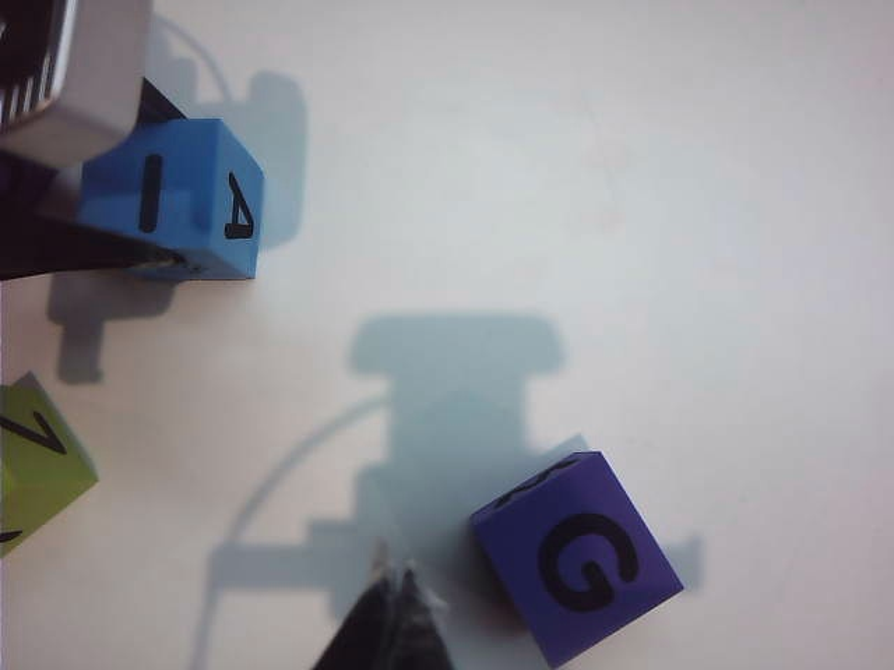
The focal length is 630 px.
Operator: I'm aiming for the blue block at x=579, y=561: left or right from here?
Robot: Right
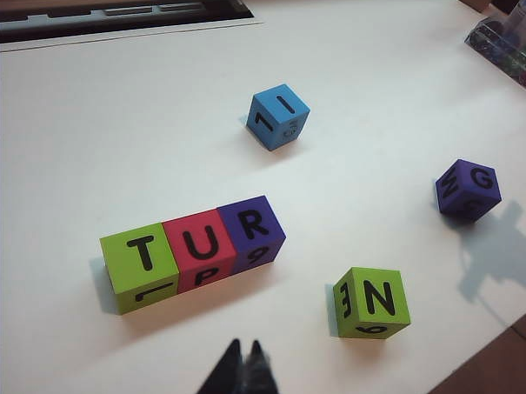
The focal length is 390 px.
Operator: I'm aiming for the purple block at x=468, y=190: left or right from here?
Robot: Right
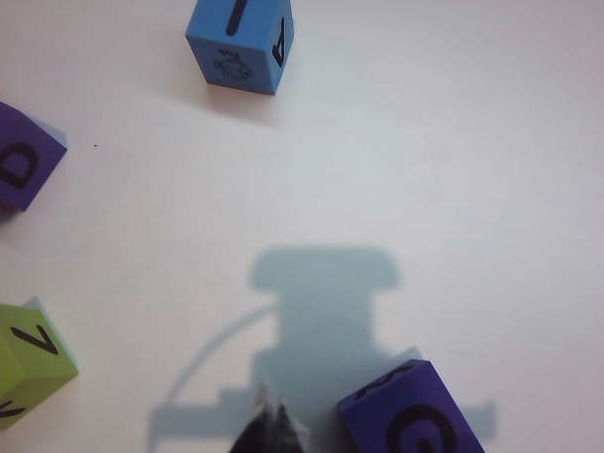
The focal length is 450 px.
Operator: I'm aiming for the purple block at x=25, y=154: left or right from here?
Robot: Left
